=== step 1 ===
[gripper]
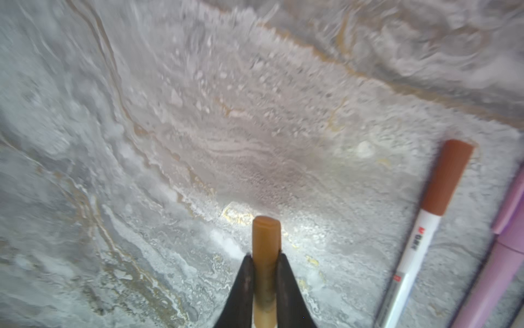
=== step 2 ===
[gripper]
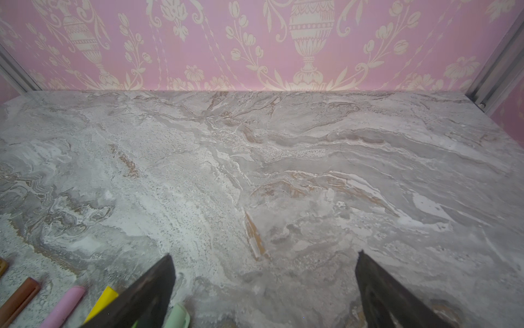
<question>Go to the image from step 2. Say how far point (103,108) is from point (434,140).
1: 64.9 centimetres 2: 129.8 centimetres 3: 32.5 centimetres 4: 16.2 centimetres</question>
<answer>1: 64.9 centimetres</answer>
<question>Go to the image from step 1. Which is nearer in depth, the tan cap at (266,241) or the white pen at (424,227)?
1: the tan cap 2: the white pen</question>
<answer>1: the tan cap</answer>
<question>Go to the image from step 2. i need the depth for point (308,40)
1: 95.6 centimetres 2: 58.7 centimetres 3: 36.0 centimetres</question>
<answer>3: 36.0 centimetres</answer>
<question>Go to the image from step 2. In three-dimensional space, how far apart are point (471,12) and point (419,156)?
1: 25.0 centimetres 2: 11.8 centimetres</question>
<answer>1: 25.0 centimetres</answer>
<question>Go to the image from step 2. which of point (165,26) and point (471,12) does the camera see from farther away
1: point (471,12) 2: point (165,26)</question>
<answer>2: point (165,26)</answer>
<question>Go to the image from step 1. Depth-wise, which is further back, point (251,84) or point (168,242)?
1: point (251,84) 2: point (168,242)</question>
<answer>2: point (168,242)</answer>
